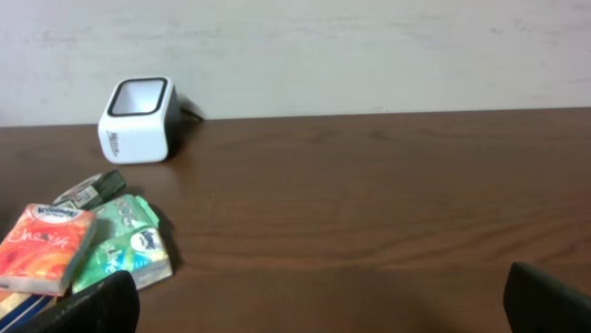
Along the viewing direction, how far away is the spot at (7, 260)? Give it in inches. Round it. Just the number.
11
Along the viewing direction, how far away is the spot at (43, 148)? Give it in inches. Round it. Just the number.
23
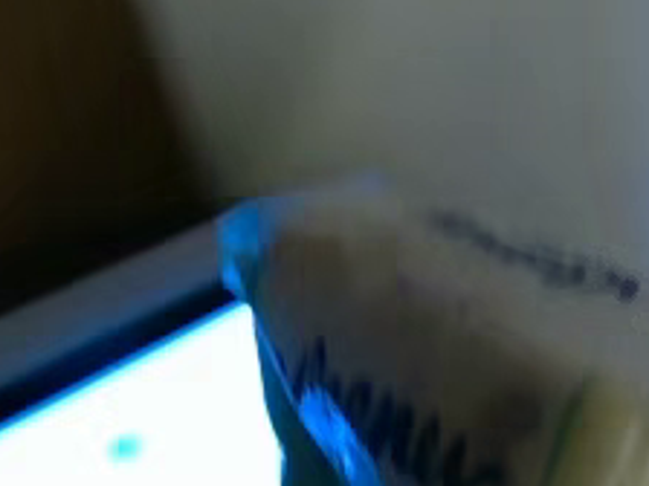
Along the viewing direction, how far away is the spot at (491, 195)? Give it in inches. Round it. Just the number.
8
Along the viewing direction, how far away is the spot at (635, 203)? Give it in inches. Round it. Just the number.
7
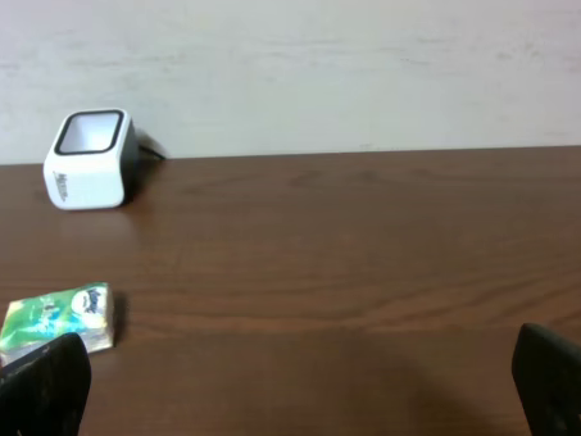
Along the viewing direction, how far away is the spot at (400, 163)? Give it in inches. Round it. Just the number.
22
Along the viewing direction, how far away is the spot at (376, 87)? Give it in inches. Round it. Just the number.
22
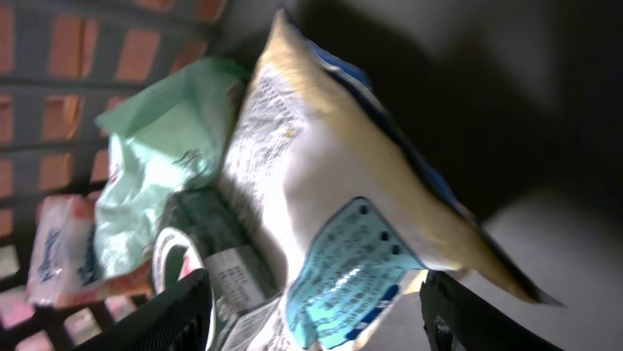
Along the viewing direction, how far away is the spot at (452, 169)? Give it in inches. Round it. Just the number.
5
Along the viewing direction, how far away is the spot at (404, 315)? Give it in inches. Round it. Just the number.
5
